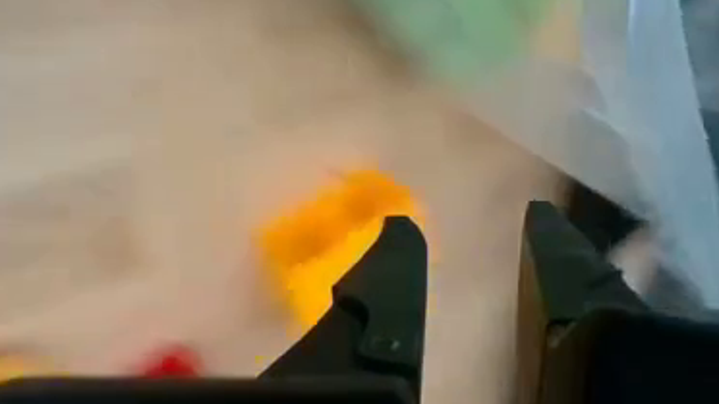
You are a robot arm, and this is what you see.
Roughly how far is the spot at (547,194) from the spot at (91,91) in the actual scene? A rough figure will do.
30 centimetres

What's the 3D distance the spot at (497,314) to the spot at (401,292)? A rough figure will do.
38 centimetres

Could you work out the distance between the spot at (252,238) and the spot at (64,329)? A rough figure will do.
8 centimetres

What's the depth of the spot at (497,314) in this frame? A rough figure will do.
44 centimetres

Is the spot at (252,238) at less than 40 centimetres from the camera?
yep

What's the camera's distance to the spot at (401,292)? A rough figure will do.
8 centimetres

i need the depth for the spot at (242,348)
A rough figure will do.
28 centimetres

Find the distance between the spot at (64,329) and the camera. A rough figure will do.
22 centimetres

